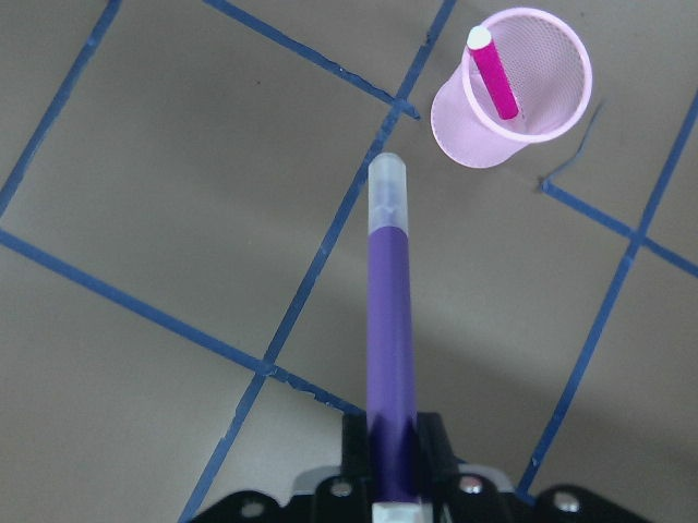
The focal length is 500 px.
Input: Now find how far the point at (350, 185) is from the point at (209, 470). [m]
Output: 0.250 metres
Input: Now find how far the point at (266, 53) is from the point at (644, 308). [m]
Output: 0.383 metres
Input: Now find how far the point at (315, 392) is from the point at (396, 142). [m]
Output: 0.214 metres
